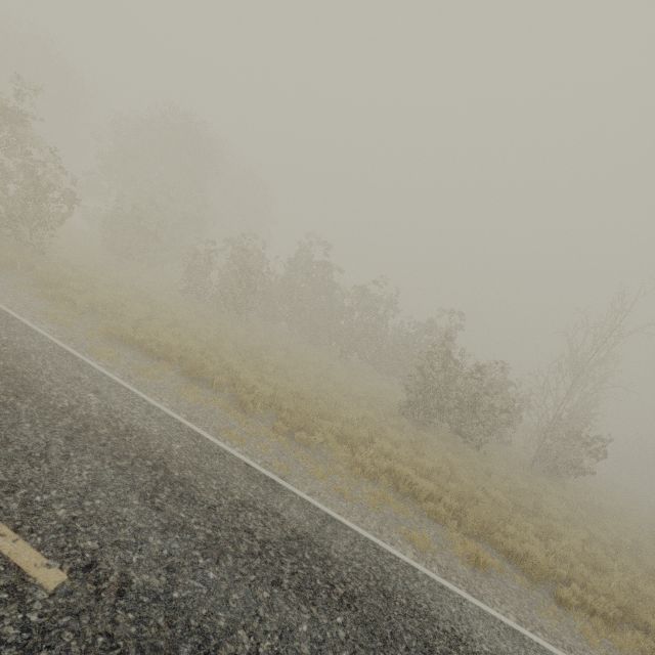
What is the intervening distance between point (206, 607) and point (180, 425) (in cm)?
373

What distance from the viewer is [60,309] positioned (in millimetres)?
9766

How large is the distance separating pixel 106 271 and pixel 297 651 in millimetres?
17394

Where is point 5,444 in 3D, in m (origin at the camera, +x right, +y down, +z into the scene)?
(-4.05, 1.48, 4.12)

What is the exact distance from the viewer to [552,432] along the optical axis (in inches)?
717

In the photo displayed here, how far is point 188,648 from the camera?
9.75ft

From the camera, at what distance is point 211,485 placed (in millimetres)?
5223

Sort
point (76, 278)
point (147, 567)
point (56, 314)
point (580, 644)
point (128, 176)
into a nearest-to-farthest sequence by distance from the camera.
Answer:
point (147, 567), point (580, 644), point (56, 314), point (76, 278), point (128, 176)

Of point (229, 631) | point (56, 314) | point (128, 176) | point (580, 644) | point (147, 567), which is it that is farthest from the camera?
point (128, 176)

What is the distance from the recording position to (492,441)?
21266 mm

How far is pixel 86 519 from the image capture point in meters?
3.69

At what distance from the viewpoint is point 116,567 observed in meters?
3.34

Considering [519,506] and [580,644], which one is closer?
[580,644]

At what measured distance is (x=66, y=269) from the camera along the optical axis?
41.4ft

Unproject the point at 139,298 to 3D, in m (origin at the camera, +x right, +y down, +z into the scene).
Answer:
(-8.46, -1.31, 14.76)

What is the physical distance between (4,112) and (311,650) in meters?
17.6

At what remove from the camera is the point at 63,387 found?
5879mm

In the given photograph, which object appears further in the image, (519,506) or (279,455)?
(519,506)

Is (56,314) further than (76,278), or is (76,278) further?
(76,278)
